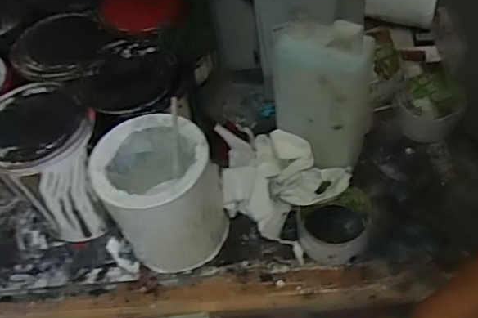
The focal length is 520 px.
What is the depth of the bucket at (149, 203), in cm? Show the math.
Edge pixels: (128, 119), (202, 266)
Physical span ≈ 17.6 cm
Span in pixels = √((202 − 128)² + (266 − 119)²) = 165 px
Depth = focal length × physical span ÷ span in pixels = 520 × 17.6 ÷ 165 = 55.5 cm
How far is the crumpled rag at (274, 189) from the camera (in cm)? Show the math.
Edge pixels: (221, 182), (350, 182)
Physical span ≈ 15.2 cm
Span in pixels = 350 − 221 = 129 px
Depth = focal length × physical span ÷ span in pixels = 520 × 15.2 ÷ 129 = 61.3 cm
